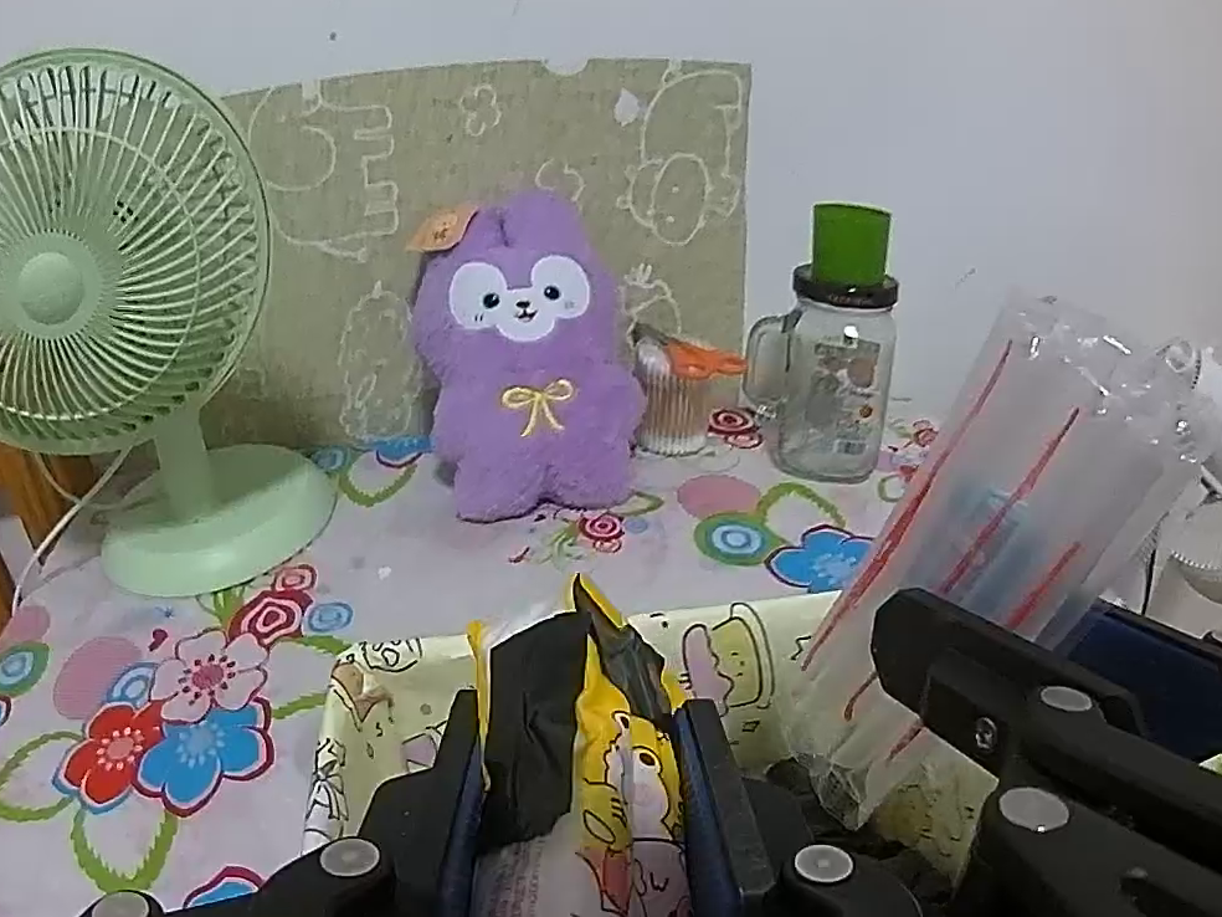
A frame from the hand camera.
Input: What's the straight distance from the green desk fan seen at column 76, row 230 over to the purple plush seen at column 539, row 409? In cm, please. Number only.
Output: 28.6
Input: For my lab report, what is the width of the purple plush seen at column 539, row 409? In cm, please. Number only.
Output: 12.2
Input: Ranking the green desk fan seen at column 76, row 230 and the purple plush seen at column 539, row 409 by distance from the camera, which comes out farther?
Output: purple plush
